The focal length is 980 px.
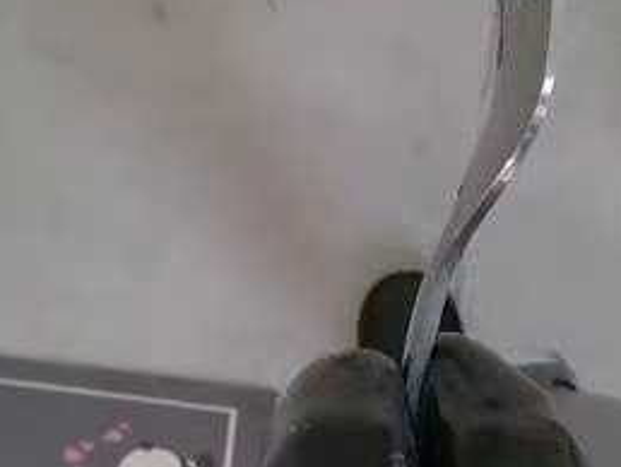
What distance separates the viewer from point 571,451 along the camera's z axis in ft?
0.231

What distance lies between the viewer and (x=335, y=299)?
2.132 ft

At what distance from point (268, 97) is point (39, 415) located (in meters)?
0.272

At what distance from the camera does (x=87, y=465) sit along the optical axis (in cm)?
65.2

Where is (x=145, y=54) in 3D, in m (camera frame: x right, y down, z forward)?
(-0.115, -0.123, 0.678)

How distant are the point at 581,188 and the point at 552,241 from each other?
0.134 ft

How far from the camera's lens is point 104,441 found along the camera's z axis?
653 millimetres

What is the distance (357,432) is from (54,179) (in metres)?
0.634

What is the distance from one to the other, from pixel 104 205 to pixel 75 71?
97mm

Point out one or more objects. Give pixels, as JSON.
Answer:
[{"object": "curved silver utensil handle", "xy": [509, 56]}]

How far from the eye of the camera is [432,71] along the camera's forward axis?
0.660 m

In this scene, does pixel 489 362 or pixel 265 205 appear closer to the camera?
pixel 489 362

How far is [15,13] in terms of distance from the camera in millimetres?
691

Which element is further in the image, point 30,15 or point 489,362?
point 30,15

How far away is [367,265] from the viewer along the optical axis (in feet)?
2.134

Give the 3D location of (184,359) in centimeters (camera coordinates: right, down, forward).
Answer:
(-8.8, 8.8, 65.5)

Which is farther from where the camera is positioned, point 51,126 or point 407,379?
point 51,126

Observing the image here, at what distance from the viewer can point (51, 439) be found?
2.153 feet
